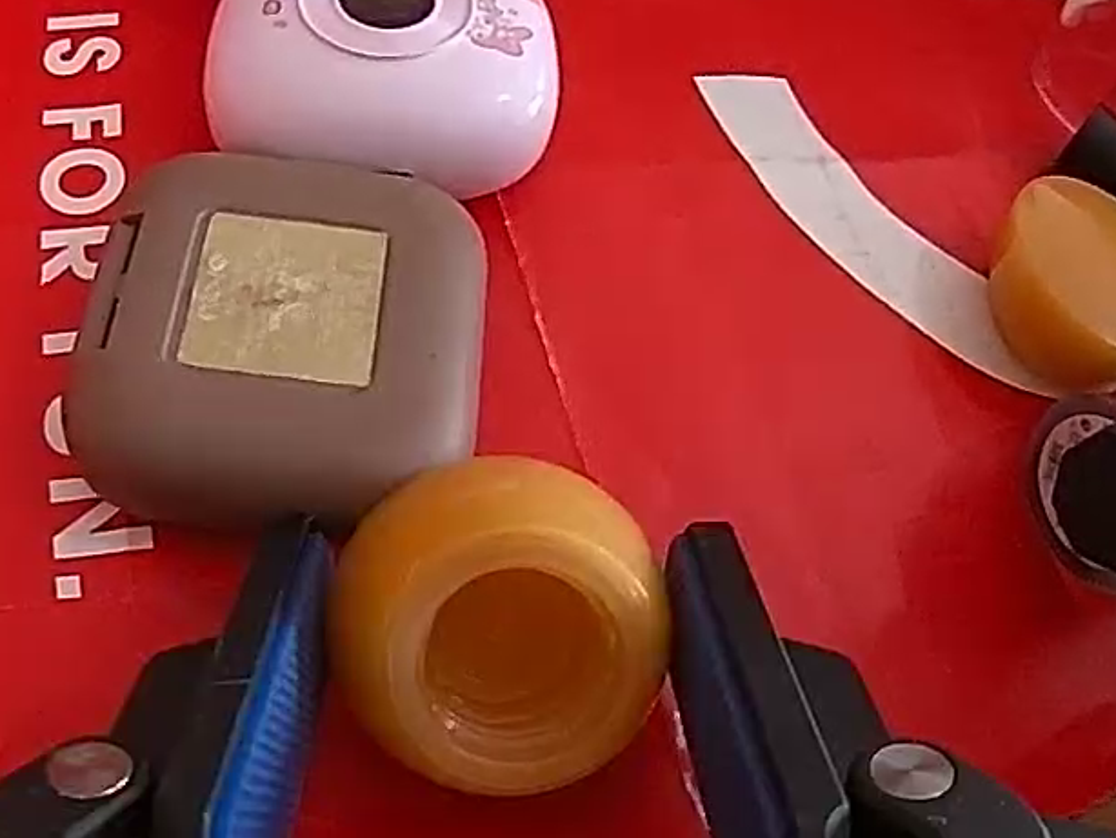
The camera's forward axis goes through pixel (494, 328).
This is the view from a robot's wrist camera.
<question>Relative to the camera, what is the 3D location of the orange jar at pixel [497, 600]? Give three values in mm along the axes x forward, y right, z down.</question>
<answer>(109, 1, 33)</answer>
